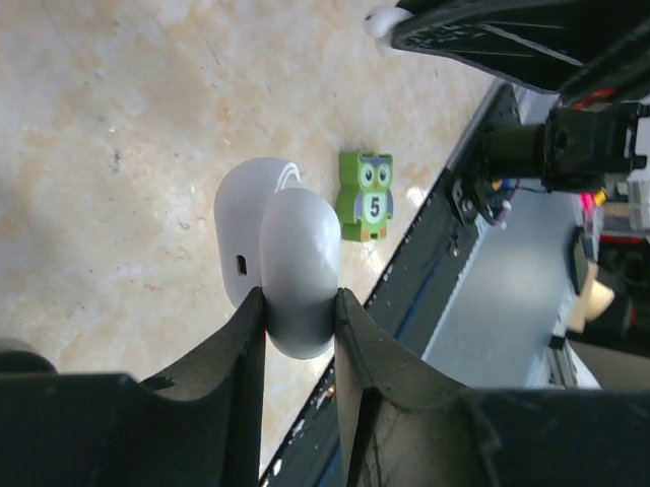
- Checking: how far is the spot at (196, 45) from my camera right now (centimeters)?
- 24.2 centimeters
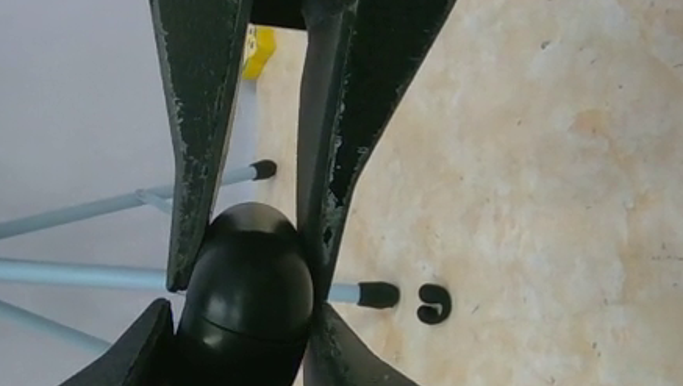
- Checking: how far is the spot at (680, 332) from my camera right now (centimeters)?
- 31.3 centimeters
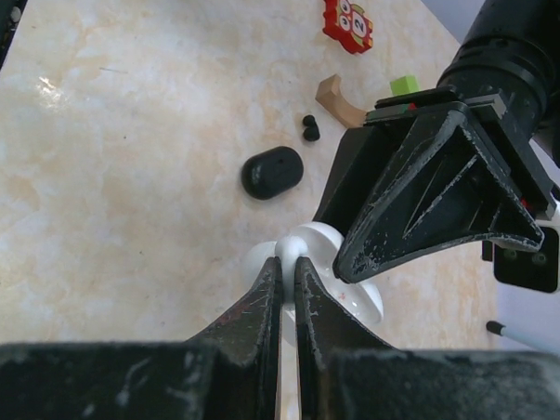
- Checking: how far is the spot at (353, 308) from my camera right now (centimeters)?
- 17.8 centimeters
